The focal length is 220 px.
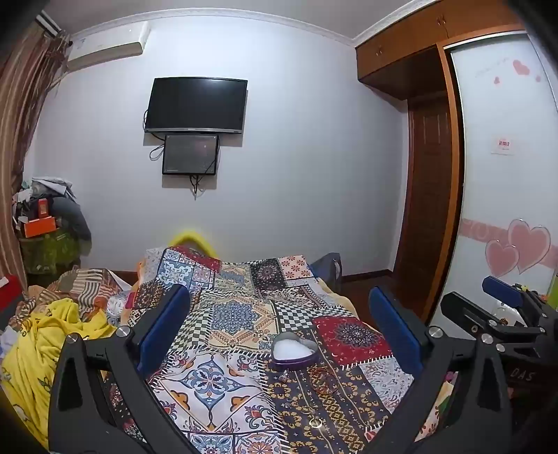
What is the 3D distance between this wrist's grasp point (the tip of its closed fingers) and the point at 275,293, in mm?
717

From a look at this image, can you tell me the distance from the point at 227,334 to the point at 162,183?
1.294 metres

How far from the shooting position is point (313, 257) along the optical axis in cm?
184.4

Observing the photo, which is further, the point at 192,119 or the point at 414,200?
the point at 414,200

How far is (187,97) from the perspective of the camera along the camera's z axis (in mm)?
1220

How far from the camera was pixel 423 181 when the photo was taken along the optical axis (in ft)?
5.642

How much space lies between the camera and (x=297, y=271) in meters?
0.946

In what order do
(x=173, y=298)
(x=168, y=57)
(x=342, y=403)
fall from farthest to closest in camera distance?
(x=168, y=57)
(x=342, y=403)
(x=173, y=298)

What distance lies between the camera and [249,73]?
4.471 feet

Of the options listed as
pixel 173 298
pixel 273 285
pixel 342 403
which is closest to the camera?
pixel 173 298

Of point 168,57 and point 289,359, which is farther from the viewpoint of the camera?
point 168,57

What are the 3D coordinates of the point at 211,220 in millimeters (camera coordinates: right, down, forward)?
(-505, -37, 1524)

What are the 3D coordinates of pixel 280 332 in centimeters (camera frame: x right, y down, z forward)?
(0.2, 26.1, 47.9)

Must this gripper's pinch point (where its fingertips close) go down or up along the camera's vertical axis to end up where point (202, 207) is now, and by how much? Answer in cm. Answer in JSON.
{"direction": "up", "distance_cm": 16.0}

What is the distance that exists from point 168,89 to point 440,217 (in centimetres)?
244.2

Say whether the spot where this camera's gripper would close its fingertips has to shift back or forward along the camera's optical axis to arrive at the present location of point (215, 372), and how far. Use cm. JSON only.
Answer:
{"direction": "forward", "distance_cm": 16.9}

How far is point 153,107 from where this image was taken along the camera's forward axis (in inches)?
45.44

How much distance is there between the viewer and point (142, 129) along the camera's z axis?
122.1 centimetres

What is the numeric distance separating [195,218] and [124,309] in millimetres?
996

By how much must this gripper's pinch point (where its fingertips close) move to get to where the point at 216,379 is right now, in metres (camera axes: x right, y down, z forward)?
(-0.107, 0.225, 0.151)

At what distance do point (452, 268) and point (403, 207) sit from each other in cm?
119.5

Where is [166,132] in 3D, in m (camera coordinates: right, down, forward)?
(-0.795, -0.649, 1.259)

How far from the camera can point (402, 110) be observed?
72.39 inches

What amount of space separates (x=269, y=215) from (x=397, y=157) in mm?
1488

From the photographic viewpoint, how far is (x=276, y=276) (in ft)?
2.981

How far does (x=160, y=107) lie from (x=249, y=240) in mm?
1216

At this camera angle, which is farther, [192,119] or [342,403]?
[192,119]
